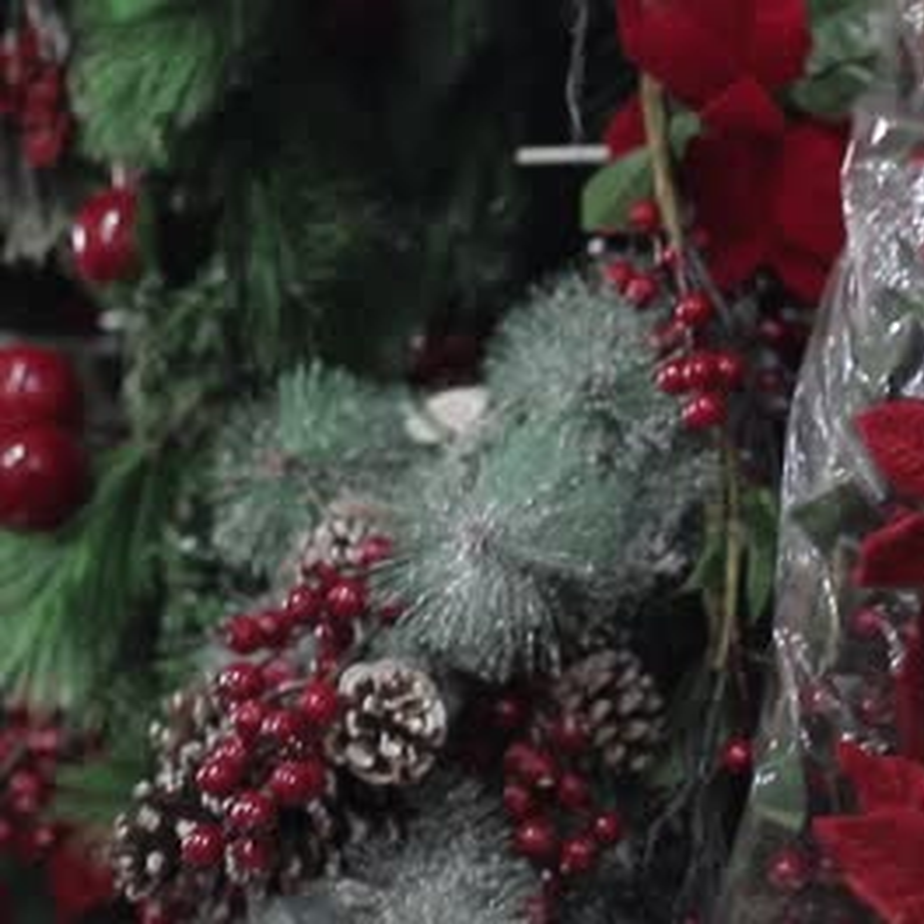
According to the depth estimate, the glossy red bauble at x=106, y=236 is 49.3 in from the camera.
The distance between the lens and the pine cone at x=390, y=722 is 42.1 in.
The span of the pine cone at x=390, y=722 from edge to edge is 1.8 in.
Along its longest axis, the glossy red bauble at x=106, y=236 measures 1.6 in.
